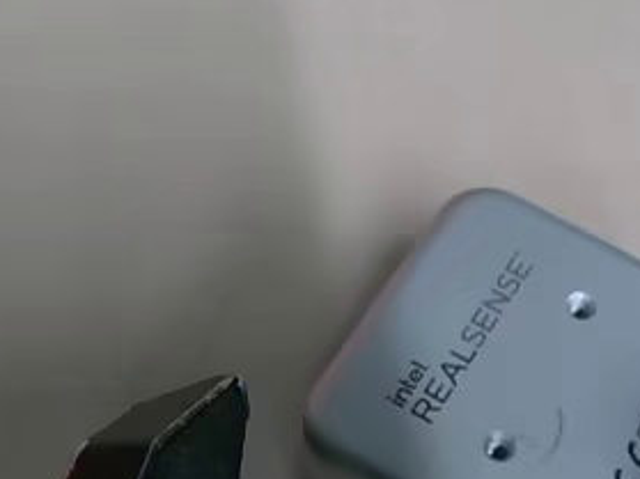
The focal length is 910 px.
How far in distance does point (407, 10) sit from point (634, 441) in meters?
0.092

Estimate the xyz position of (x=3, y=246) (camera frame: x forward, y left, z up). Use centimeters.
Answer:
(13.0, 4.3, -0.1)

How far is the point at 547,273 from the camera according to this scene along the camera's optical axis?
0.333ft

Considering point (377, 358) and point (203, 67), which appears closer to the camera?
point (377, 358)

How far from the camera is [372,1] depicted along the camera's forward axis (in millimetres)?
159

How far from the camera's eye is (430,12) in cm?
15.8

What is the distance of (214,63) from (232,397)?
0.068 meters

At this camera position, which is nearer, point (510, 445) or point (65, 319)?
point (510, 445)

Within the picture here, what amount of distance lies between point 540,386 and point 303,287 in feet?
0.141

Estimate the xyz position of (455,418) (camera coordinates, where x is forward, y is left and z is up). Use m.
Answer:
(0.092, -0.014, -0.018)

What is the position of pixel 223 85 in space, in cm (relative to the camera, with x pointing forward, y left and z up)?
(14.9, 1.5, 2.4)

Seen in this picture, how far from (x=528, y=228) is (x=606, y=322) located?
0.048ft

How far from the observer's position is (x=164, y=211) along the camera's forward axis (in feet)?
0.442

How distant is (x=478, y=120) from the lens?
144 millimetres

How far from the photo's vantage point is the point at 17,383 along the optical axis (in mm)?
117

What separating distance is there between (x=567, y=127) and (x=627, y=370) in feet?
0.192

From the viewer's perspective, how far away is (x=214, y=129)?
0.473 ft

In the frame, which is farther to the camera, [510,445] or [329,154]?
[329,154]

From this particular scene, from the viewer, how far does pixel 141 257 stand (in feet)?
0.424

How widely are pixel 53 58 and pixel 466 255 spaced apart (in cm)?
8.2

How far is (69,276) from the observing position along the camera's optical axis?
0.127m
